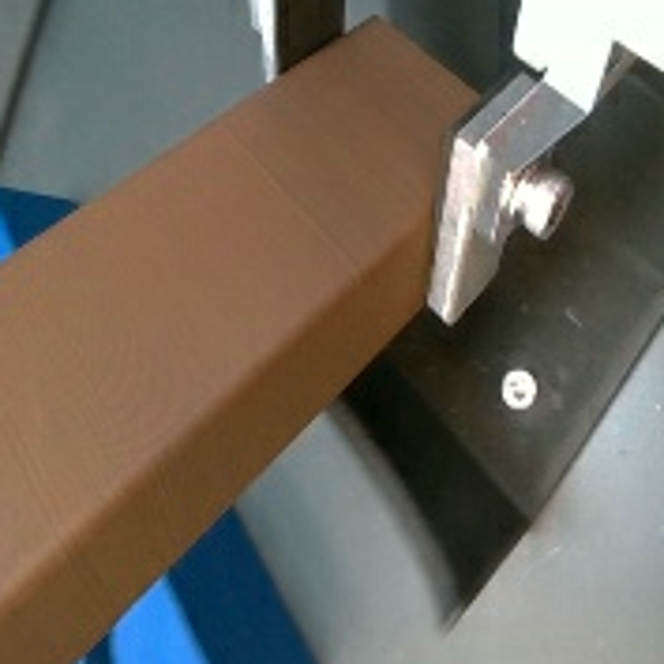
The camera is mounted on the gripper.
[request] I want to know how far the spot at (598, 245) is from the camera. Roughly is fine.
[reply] 18 centimeters
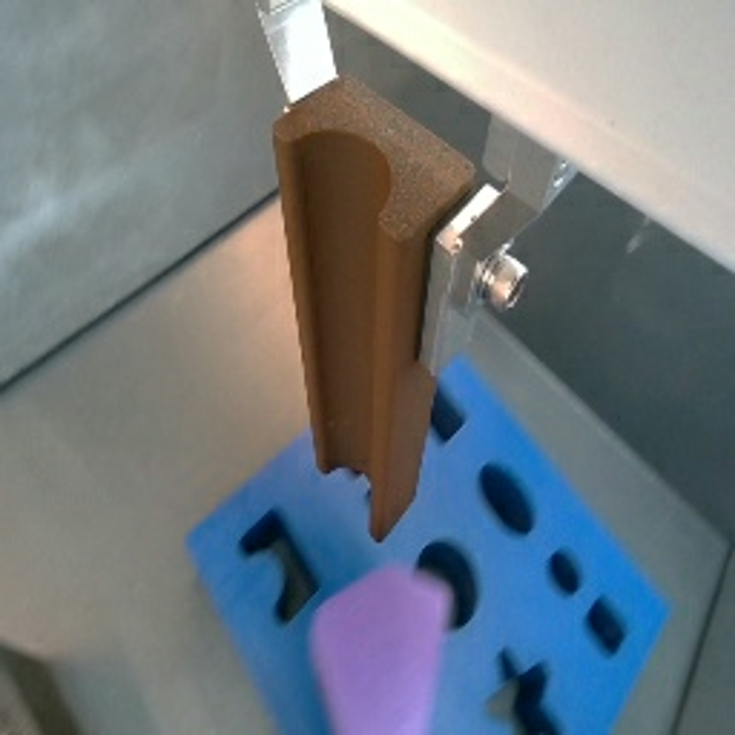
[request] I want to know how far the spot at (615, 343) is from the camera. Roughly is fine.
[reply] 38 centimeters
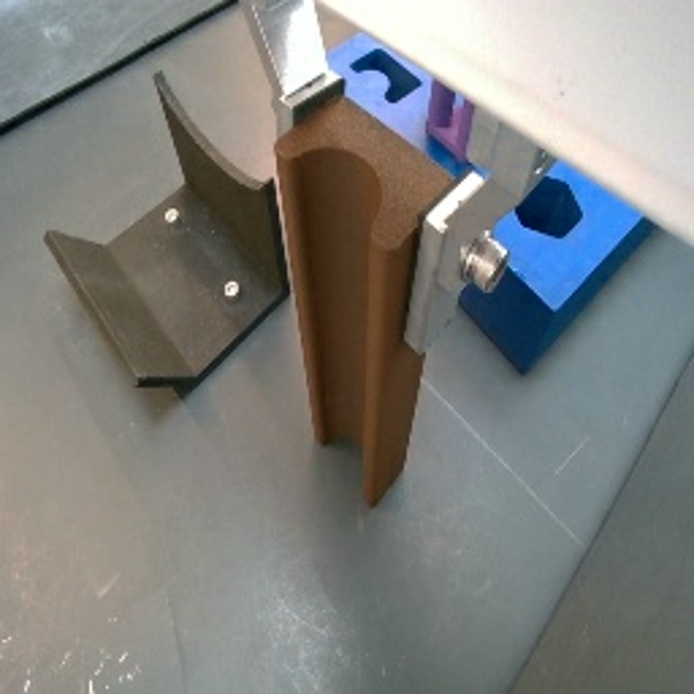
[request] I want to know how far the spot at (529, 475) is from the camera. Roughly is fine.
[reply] 24 centimeters
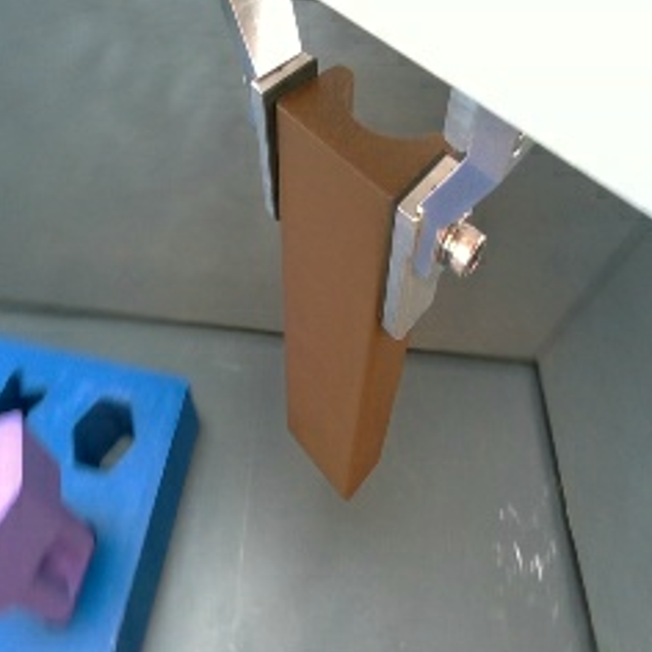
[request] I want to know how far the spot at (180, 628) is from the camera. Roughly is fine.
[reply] 29 centimeters
